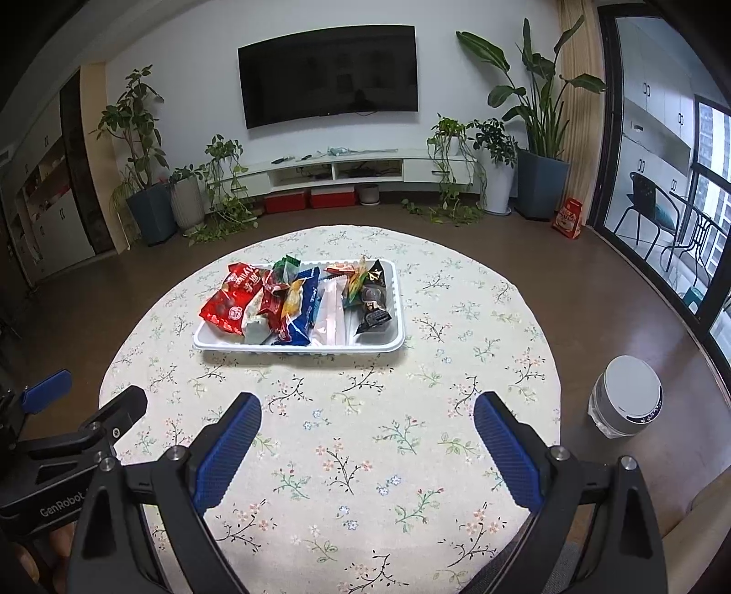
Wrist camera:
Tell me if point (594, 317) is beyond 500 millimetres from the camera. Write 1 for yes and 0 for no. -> 1
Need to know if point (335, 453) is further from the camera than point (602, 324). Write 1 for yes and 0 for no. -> 0
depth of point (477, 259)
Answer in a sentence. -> Point (477, 259) has a depth from the camera of 1425 millimetres.
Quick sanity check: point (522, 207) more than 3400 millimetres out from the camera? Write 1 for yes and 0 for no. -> 0
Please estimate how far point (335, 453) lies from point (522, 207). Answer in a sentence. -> Point (522, 207) lies at a distance from point (335, 453) of about 2288 millimetres.
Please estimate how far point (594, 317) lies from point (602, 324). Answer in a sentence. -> The real-world distance between point (594, 317) and point (602, 324) is approximately 58 millimetres.
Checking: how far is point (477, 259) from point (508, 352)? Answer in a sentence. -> A straight line from point (477, 259) to point (508, 352) would be 1230 millimetres long.
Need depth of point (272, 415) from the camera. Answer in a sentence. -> From the lens, point (272, 415) is about 278 millimetres away.
